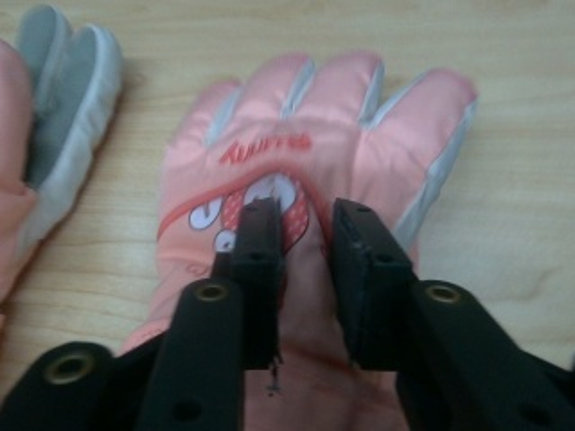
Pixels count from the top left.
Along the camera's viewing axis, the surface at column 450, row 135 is 13.3 cm out.
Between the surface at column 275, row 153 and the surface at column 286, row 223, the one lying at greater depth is the surface at column 275, row 153.
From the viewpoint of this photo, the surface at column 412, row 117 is 13.7 cm away.
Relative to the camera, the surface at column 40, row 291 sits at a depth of 15.2 cm.
